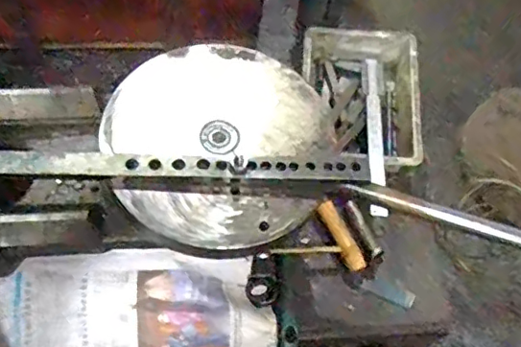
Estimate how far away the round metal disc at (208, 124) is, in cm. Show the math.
Endpoints: (97, 143), (334, 143)
Physical size ≈ 18.9 cm
Size in the image = 334 - 97 = 237 px
Focal length ≈ 570 px
Depth = focal length · physical size / size in the image = 570 · 18.9 / 237 = 45.5 cm
